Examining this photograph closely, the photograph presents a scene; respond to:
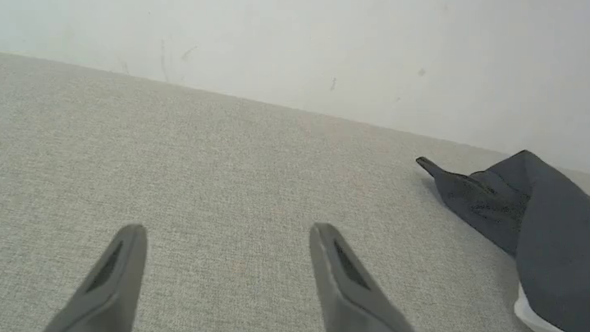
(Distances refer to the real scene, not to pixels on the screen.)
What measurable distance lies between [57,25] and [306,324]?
23.00 inches

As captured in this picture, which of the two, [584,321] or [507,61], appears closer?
[584,321]

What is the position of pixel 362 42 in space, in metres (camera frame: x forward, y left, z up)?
(0.616, -0.096, 0.180)

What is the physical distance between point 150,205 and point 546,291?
0.231 meters

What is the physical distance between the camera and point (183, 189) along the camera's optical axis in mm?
275

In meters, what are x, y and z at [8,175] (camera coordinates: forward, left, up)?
(0.246, 0.190, -0.006)

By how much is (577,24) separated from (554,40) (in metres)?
0.035

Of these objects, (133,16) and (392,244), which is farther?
(133,16)

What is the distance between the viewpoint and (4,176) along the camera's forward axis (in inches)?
9.63

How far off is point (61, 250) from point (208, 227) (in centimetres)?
8.5

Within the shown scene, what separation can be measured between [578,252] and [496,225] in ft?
0.289

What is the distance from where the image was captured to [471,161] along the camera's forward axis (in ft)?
1.505

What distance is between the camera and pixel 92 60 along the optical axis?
60.0 cm

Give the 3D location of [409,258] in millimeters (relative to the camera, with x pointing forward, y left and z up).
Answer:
(276, -74, -61)

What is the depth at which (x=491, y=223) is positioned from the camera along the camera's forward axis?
32.4 centimetres

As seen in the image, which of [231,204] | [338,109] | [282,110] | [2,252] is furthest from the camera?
[338,109]

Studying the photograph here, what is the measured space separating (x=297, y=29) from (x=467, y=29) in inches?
9.60

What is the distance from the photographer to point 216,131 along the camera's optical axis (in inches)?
14.33

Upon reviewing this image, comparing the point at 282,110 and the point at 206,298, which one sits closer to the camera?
the point at 206,298

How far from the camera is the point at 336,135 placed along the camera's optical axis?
1.393 feet

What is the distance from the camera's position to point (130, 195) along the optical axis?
25.6cm

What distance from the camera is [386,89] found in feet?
2.169

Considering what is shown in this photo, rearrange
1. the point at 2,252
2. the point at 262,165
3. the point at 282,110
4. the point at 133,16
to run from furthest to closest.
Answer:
1. the point at 133,16
2. the point at 282,110
3. the point at 262,165
4. the point at 2,252
